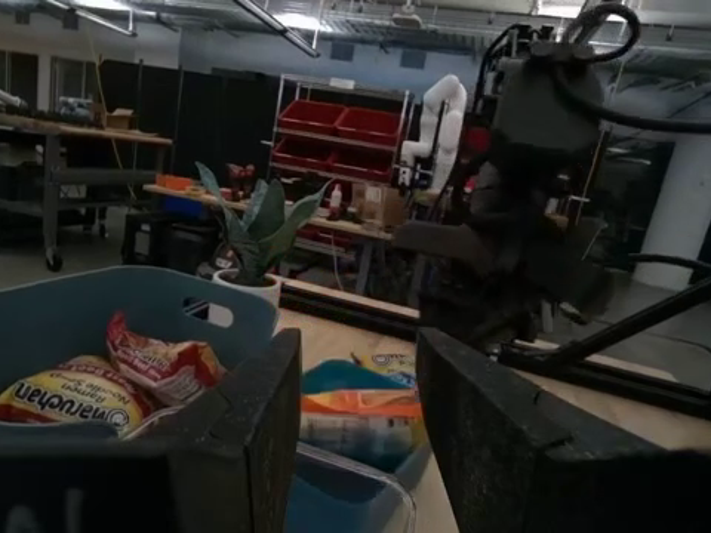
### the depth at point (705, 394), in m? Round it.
0.69 meters

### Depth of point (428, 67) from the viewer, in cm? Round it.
467 centimeters

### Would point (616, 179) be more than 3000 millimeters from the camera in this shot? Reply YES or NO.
YES

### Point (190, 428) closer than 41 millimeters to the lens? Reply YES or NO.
NO

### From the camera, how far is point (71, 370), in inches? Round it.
15 inches

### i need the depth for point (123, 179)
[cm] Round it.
318 centimeters

